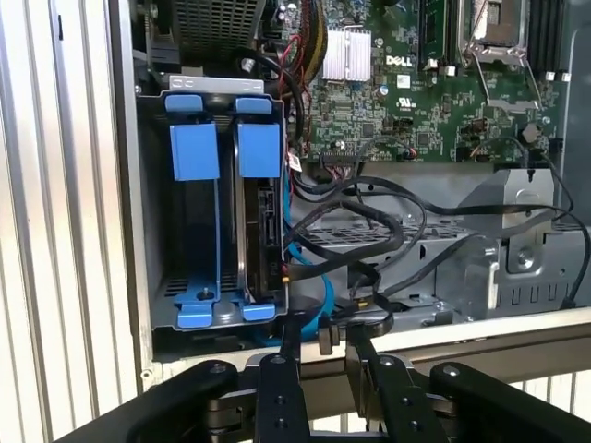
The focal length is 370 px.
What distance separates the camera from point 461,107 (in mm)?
358

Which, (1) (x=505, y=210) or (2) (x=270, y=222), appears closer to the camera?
(2) (x=270, y=222)

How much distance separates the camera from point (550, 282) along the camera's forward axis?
0.306 m

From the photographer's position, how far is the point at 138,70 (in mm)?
168

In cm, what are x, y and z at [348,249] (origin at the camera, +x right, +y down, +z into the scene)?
(3.8, 1.7, 26.2)

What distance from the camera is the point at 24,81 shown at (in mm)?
286

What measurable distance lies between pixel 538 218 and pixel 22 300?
0.411 metres

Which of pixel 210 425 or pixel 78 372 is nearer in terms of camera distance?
pixel 210 425

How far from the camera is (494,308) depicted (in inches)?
8.71

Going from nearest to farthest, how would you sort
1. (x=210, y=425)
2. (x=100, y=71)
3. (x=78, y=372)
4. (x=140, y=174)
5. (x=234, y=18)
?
(x=210, y=425), (x=140, y=174), (x=234, y=18), (x=100, y=71), (x=78, y=372)

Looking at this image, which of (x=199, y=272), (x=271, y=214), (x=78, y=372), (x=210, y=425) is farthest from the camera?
(x=78, y=372)

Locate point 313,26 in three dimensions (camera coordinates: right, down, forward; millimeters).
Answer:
(13, -136, 246)

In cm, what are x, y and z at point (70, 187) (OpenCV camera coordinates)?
(-18.8, -3.2, 30.4)

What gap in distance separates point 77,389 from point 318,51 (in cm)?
34.8

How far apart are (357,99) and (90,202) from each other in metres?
0.251

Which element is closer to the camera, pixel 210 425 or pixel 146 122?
pixel 210 425

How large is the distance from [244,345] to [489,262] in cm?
15.2

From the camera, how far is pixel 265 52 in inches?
11.91

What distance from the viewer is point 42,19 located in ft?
0.937

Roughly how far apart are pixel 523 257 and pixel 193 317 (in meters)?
0.267

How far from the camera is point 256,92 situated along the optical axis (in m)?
0.177

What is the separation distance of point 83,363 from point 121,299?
0.217ft

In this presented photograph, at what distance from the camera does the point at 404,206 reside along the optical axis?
1.192ft
